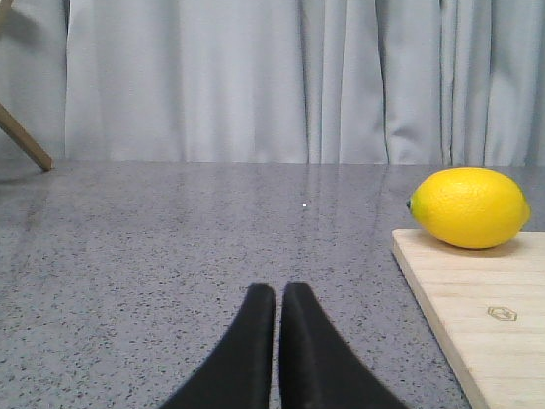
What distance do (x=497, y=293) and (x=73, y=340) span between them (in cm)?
27.6

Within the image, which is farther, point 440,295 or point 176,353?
point 440,295

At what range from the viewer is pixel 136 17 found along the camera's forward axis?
683 mm

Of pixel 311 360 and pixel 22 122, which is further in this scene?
pixel 22 122

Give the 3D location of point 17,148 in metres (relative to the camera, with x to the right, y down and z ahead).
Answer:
(-0.392, -0.086, 0.757)

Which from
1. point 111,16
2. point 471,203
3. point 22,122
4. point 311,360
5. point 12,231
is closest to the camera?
point 311,360

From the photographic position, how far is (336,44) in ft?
2.256

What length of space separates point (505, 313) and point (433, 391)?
0.256 feet

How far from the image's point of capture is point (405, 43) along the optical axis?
0.696m

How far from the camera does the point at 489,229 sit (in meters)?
0.370

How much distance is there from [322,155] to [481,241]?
0.398 m

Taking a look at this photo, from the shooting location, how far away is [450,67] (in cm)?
69.2

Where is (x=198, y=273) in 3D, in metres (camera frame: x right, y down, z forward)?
(-0.059, 0.055, 0.398)

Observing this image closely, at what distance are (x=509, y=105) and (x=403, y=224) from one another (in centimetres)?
35.1

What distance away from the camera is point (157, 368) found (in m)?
0.286

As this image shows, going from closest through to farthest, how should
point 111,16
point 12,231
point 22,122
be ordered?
point 12,231
point 111,16
point 22,122

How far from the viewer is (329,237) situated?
1.541ft

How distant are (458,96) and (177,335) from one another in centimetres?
56.4

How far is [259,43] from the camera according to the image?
693mm

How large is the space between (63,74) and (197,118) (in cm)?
20.1

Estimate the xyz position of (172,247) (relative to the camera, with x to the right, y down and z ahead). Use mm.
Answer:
(-91, 39, 447)

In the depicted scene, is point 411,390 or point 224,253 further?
point 224,253

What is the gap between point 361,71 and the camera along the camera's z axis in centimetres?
69.9
